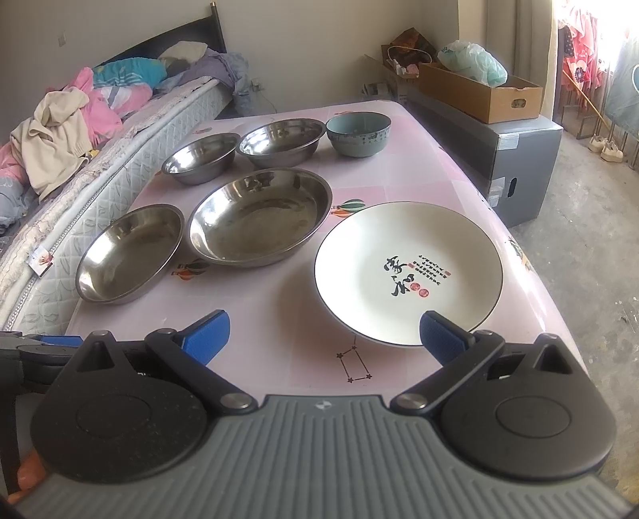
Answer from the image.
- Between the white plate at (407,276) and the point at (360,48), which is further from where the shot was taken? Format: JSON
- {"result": "point at (360,48)"}
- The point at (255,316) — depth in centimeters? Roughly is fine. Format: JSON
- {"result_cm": 29}
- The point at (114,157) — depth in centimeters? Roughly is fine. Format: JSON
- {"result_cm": 74}
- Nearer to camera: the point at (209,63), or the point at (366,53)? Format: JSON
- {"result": "point at (209,63)"}
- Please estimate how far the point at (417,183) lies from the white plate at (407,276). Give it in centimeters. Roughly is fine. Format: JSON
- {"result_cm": 19}
